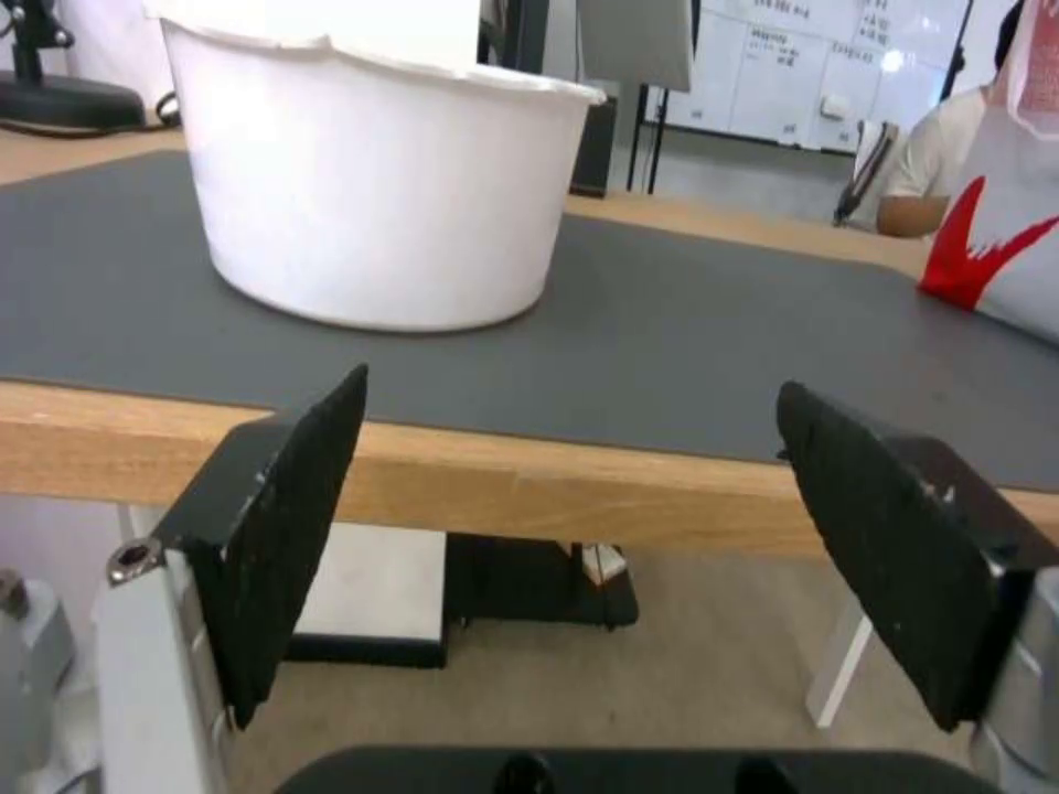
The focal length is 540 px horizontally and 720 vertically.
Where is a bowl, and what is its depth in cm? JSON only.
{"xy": [376, 188], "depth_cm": 22.8}
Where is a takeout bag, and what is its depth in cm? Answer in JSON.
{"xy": [1009, 254], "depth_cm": 45.0}
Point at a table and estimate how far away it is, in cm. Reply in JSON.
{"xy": [530, 486], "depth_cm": 20.4}
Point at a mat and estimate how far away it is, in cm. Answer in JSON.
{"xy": [684, 342], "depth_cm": 31.9}
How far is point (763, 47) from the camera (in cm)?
280.0
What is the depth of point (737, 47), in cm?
278.7
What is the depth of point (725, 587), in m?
1.46
